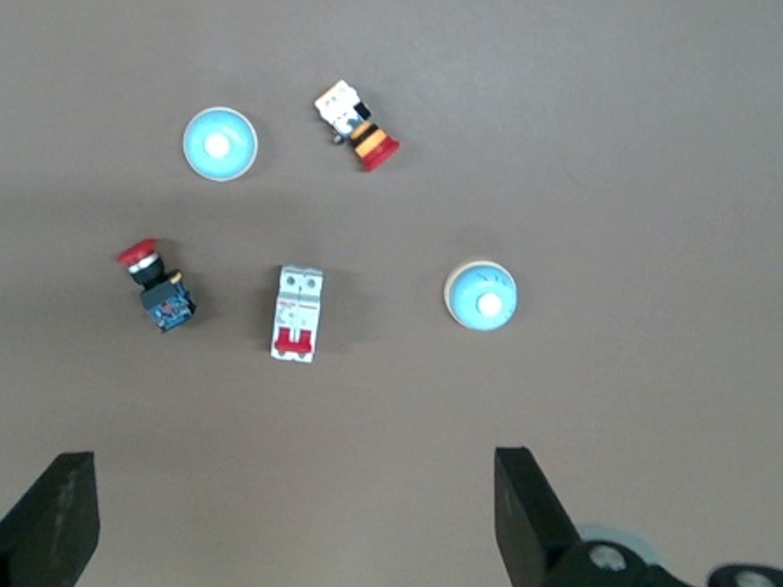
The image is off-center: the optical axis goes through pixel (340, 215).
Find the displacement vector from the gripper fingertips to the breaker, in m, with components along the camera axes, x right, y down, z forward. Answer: (-0.023, 0.021, 0.395)
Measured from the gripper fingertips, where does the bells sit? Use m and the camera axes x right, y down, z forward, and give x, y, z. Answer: (-0.088, -0.117, 0.395)
